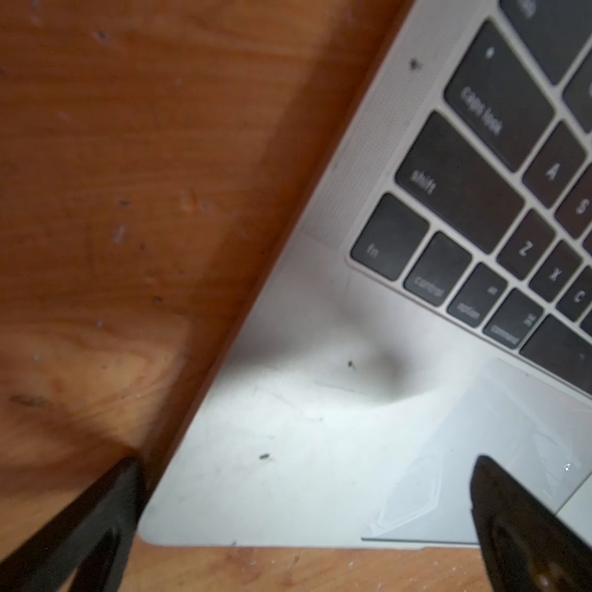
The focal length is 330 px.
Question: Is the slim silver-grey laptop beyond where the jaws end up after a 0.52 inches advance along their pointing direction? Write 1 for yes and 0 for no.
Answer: 1

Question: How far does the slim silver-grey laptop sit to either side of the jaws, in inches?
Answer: 2.6 inches right

